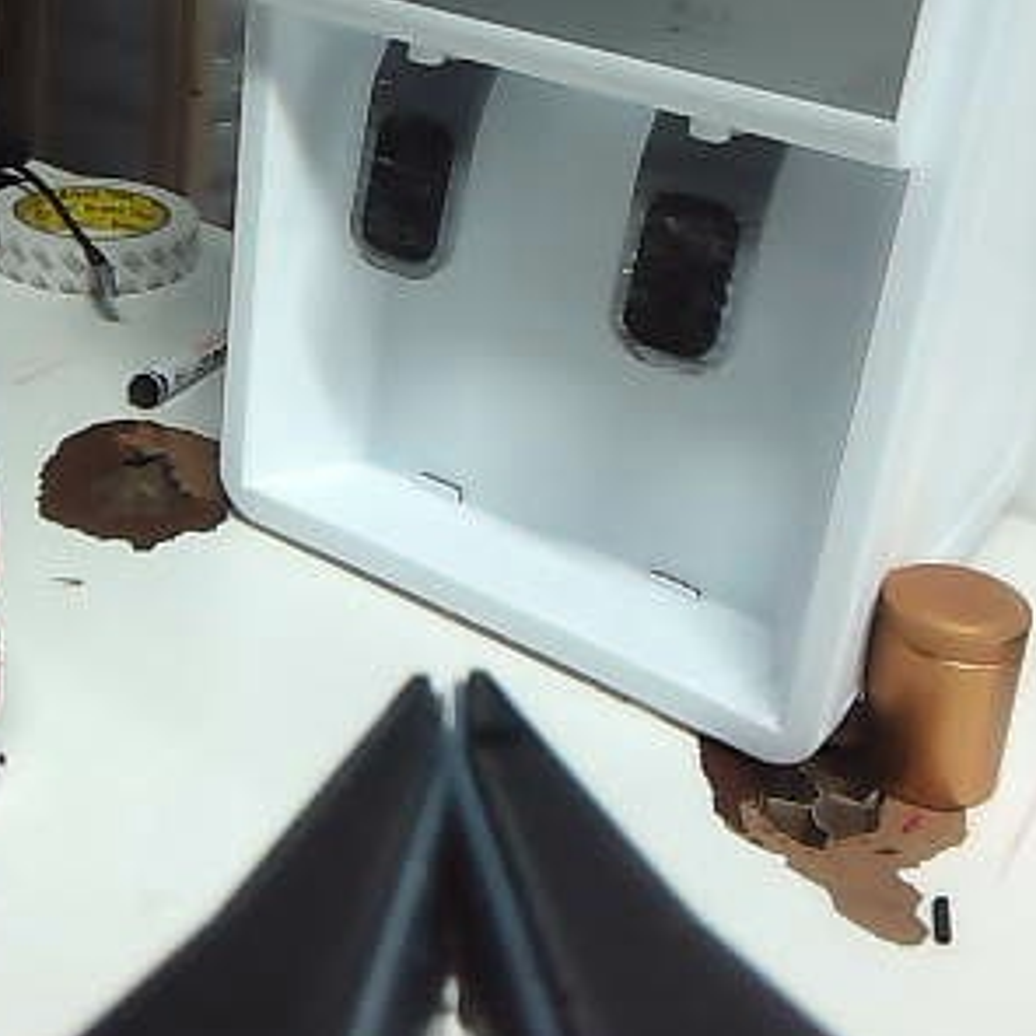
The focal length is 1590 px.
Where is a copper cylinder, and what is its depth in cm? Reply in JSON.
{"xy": [946, 624], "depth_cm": 49.8}
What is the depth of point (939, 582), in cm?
51.6
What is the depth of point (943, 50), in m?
0.413
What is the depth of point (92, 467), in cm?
66.1
